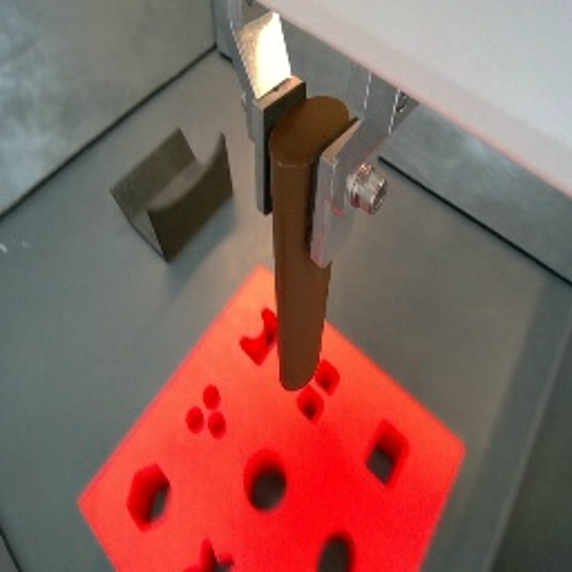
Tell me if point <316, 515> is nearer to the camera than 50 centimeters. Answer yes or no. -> Yes.
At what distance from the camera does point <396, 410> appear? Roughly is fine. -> About 31 centimeters.
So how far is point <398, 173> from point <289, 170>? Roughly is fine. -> About 43 centimeters.
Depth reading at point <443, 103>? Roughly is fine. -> About 7 centimeters.
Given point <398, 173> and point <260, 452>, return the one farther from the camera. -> Point <398, 173>.
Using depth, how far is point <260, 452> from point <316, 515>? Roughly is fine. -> About 6 centimeters.
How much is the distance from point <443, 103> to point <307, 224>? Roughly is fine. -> About 7 centimeters.
